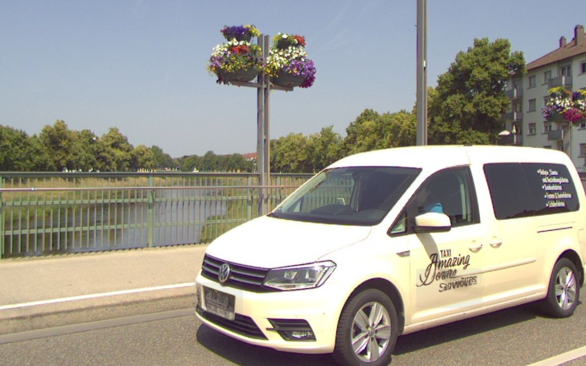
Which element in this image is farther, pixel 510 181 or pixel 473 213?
pixel 510 181

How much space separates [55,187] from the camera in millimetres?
8212

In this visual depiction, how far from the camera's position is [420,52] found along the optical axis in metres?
13.8

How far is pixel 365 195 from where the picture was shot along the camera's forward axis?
543 cm

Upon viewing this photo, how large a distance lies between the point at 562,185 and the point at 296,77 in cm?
585

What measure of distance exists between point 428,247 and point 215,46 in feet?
22.1

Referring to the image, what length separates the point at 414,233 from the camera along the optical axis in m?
4.63

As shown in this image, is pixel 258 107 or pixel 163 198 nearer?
pixel 163 198

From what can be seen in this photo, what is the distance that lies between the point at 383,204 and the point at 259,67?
4.62 metres

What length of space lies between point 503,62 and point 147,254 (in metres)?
63.2

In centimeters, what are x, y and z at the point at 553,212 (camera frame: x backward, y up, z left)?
(-607, -30, -280)

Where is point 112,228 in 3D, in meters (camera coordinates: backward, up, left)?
(-8.88, -0.75, 3.10)

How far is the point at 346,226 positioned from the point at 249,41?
6.70 metres

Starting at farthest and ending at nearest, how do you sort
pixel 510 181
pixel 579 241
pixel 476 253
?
1. pixel 579 241
2. pixel 510 181
3. pixel 476 253

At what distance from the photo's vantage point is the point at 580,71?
59214 millimetres

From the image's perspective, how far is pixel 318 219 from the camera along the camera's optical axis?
16.4 feet

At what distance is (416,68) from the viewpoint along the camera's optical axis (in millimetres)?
13747

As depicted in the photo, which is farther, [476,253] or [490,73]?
[490,73]

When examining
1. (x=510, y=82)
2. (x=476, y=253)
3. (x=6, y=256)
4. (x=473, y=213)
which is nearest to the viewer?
(x=473, y=213)

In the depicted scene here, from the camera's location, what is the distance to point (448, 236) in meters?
4.83

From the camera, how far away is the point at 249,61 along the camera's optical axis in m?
10.0

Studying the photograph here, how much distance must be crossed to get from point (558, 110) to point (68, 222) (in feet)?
51.1

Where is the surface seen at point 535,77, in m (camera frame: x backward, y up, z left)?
(-67.17, 12.34, -29.15)
